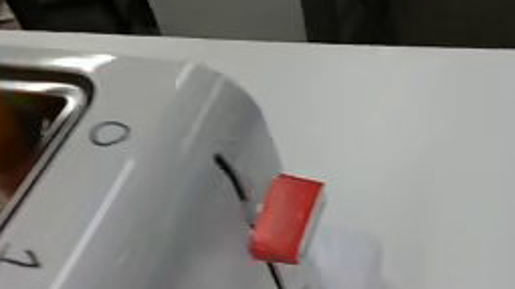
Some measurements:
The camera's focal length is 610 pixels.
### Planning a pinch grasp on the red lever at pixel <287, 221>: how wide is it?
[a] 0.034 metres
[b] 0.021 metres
[b] 0.021 metres

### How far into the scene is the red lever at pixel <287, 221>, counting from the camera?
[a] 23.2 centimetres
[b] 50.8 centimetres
[a] 23.2 centimetres

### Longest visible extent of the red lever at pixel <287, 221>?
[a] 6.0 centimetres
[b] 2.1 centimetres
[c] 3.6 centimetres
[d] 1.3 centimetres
[c] 3.6 centimetres

